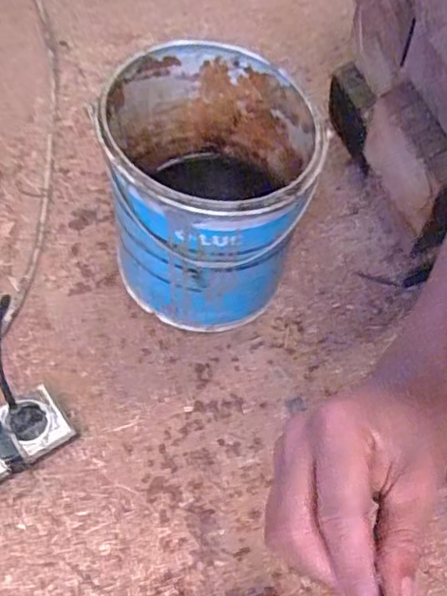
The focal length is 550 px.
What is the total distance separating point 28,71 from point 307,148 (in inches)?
18.22

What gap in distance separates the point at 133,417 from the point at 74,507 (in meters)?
0.111

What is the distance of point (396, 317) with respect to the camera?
0.634 meters

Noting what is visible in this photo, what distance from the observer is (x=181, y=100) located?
60.7 cm

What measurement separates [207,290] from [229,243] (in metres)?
0.071

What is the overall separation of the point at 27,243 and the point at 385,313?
1.433 ft

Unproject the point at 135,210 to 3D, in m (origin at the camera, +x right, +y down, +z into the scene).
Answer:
(-0.069, -0.065, 0.497)

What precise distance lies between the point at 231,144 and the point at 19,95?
0.338 metres

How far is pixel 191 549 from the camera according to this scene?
0.520 meters

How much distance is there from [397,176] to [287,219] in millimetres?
155

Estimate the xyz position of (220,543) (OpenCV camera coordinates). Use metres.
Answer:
(-0.003, 0.250, 0.519)

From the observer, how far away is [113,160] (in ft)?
1.549

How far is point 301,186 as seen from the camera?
477 mm

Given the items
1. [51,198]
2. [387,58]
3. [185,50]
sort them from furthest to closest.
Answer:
1. [51,198]
2. [387,58]
3. [185,50]

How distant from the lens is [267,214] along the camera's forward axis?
1.540ft

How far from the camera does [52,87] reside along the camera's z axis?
82.2cm

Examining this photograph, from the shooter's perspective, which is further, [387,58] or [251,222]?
[387,58]

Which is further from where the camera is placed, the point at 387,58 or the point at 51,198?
the point at 51,198

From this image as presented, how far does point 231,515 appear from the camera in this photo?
0.529m

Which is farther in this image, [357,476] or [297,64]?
[297,64]

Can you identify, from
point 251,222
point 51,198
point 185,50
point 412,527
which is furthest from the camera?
point 51,198

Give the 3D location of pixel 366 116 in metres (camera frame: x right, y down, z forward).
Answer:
(0.172, -0.201, 0.678)

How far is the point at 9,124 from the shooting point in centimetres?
80.1
